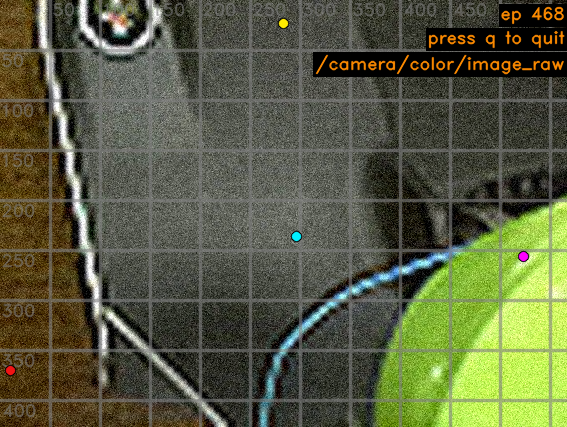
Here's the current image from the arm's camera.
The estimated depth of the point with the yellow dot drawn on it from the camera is 0.437 metres.
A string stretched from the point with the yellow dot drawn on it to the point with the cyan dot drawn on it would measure 0.156 metres.
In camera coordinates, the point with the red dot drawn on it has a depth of 0.656 metres.
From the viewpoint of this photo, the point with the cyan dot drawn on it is 0.415 metres away.
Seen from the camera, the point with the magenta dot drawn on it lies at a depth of 0.131 metres.
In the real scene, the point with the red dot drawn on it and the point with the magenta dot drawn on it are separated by 0.650 metres, point to point.
